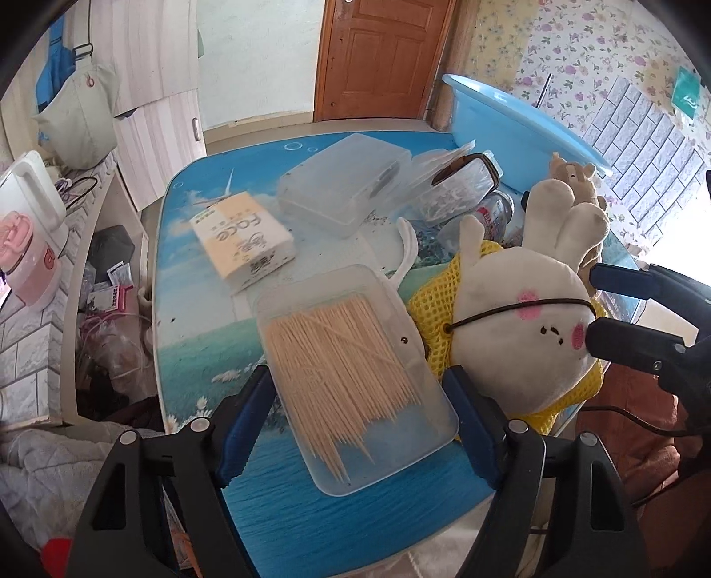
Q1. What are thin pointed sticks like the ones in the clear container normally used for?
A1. Cleaning between teeth or picking up food

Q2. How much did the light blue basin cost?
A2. Can't tell from the photo

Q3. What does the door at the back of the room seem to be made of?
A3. The door seems to be made of brown wood.

Q4. How far back from the lens is the spot at column 340, row 313? (in cm)
A4. 13.6

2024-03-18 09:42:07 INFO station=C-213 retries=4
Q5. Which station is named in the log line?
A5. C-213

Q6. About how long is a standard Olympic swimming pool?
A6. An Olympic swimming pool is 50 metres long.

